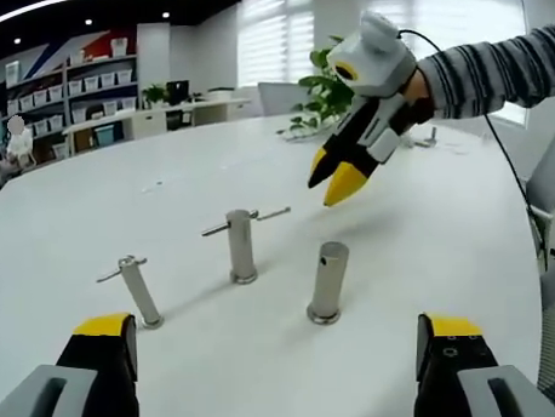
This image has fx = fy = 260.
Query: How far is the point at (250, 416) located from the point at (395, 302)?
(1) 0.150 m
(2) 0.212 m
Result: (1) 0.150 m
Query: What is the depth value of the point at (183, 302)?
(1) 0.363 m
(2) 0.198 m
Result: (2) 0.198 m
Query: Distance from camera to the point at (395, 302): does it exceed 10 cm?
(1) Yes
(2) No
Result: (1) Yes
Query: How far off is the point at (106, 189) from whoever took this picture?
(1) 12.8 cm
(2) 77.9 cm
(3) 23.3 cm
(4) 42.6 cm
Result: (4) 42.6 cm
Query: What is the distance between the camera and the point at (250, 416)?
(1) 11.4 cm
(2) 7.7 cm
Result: (1) 11.4 cm
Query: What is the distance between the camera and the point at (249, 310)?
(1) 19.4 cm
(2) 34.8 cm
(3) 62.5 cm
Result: (1) 19.4 cm
